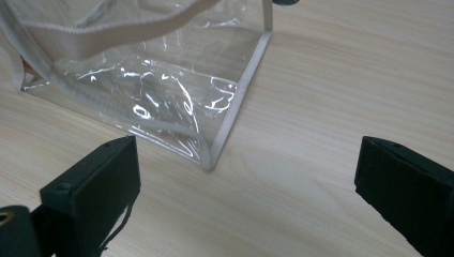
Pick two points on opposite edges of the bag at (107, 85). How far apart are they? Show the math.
Actual size ~ 26.9 cm
Edge pixels: (20, 85), (247, 85)
Apparent size = 247 - 20 = 227 px
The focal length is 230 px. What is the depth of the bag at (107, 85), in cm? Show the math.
Distance from the camera = focal length * actual size / apparent size = 230 * 26.9 / 227 = 27.3 cm
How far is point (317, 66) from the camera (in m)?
0.277
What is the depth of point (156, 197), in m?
0.210
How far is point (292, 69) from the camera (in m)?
0.276
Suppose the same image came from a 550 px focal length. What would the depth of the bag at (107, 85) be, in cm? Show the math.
Distance from the camera = focal length * actual size / apparent size = 550 * 26.9 / 227 = 65.2 cm
